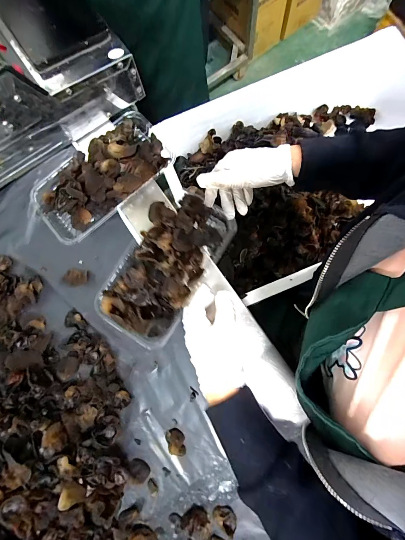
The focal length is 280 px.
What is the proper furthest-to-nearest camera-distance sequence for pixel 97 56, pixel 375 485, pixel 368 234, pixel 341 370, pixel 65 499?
1. pixel 97 56
2. pixel 65 499
3. pixel 341 370
4. pixel 368 234
5. pixel 375 485

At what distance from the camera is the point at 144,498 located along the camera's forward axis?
0.397 metres

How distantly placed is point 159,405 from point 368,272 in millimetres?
336

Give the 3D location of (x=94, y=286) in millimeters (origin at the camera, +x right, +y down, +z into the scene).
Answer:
(-179, 28, 465)

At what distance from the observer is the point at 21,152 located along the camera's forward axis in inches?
18.31

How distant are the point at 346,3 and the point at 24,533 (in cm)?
210.4

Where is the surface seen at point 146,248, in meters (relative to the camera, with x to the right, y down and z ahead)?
(-0.085, -0.033, 0.429)

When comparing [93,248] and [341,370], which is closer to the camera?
[341,370]

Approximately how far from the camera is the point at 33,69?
1.390 ft

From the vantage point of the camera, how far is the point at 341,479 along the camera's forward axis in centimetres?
21.1

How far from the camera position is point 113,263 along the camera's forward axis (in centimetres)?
47.3

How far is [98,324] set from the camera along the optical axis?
0.446 m

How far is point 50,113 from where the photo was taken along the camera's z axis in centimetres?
44.0

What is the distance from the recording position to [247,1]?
112.5cm

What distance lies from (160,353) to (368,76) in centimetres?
73.0

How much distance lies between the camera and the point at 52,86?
0.423m

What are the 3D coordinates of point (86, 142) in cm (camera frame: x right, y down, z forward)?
(-21.0, -23.0, 51.0)

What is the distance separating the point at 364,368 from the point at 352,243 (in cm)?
10.8

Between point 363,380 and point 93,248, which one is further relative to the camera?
point 93,248

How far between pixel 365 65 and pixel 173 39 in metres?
0.412

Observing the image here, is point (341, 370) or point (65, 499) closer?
point (341, 370)

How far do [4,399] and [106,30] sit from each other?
22.23 inches

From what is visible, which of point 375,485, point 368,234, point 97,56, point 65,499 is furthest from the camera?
point 97,56
